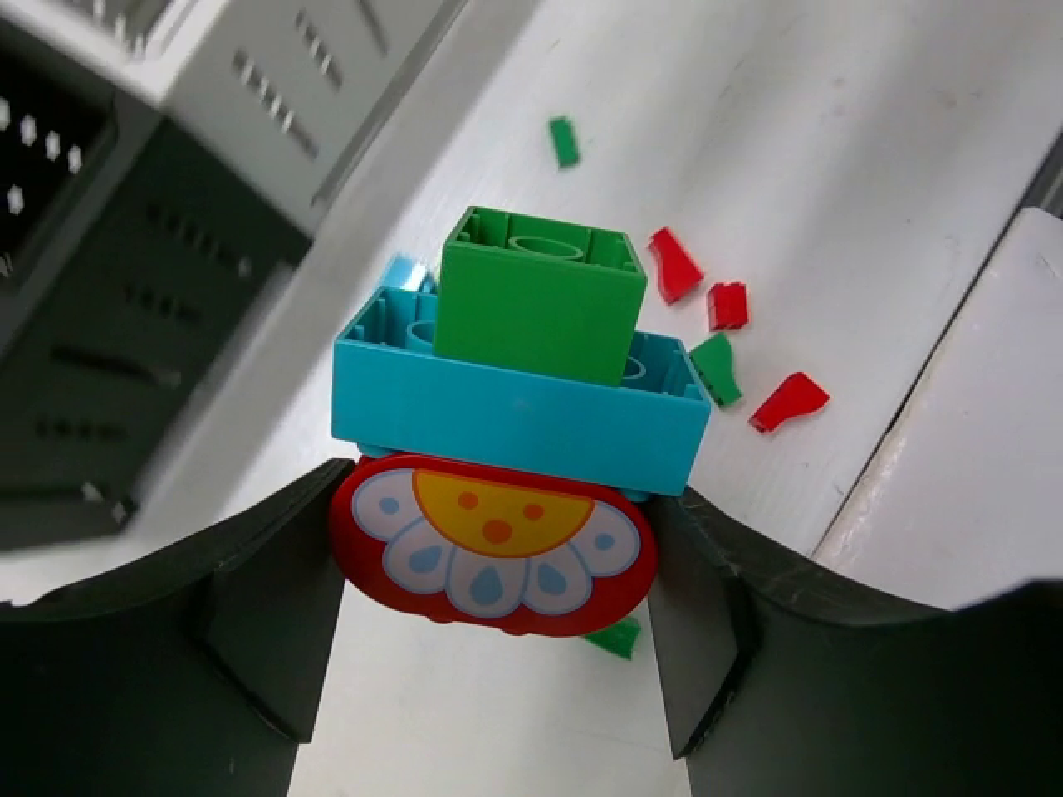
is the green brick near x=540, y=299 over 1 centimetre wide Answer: yes
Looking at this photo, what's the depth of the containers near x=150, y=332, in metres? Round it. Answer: 0.27 metres
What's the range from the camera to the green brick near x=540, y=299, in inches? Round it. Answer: 4 inches
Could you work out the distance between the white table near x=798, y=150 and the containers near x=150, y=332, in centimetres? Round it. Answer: 32 centimetres
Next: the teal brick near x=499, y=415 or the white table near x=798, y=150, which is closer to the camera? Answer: the teal brick
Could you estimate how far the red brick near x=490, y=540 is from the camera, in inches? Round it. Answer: 5 inches
